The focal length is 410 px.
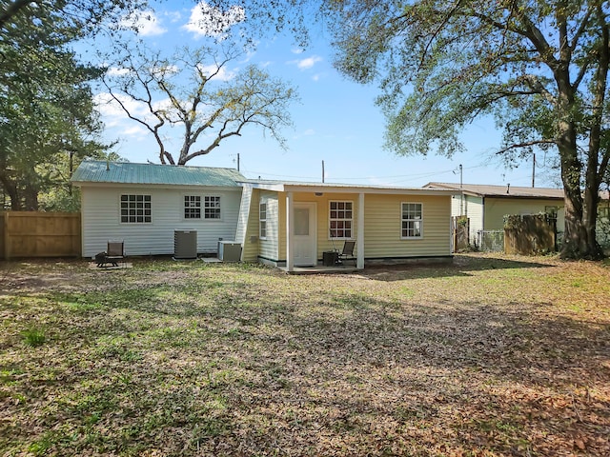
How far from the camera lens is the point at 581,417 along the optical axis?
3.57 metres

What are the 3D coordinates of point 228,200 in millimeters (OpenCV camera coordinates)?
(-3122, -1144, 16828)

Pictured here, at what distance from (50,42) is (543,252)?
18528mm

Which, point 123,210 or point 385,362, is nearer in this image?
point 385,362

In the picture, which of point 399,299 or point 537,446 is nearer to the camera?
point 537,446

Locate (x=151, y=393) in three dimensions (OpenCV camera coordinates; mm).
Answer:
(-1427, 1533, 3834)

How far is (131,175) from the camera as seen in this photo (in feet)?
52.1

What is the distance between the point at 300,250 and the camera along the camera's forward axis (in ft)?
45.6

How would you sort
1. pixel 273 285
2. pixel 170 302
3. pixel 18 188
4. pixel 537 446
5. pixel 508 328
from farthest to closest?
1. pixel 18 188
2. pixel 273 285
3. pixel 170 302
4. pixel 508 328
5. pixel 537 446

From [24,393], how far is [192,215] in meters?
12.8

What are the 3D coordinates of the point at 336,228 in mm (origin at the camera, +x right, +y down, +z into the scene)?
(1104, -16, 14297)

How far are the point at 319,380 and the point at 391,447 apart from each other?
1.32 meters

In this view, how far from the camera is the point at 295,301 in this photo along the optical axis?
828 cm

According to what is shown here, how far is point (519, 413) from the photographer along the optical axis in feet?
11.8

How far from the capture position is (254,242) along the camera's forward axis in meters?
14.8

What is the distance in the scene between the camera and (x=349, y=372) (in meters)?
4.50

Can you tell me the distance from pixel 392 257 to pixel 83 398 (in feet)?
39.7

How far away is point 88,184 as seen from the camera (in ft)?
47.1

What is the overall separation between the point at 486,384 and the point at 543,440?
3.44 feet

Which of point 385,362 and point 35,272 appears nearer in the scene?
point 385,362

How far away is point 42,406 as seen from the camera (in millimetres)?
3551

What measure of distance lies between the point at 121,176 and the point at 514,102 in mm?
15394

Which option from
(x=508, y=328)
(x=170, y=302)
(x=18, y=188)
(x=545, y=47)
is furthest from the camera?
(x=18, y=188)
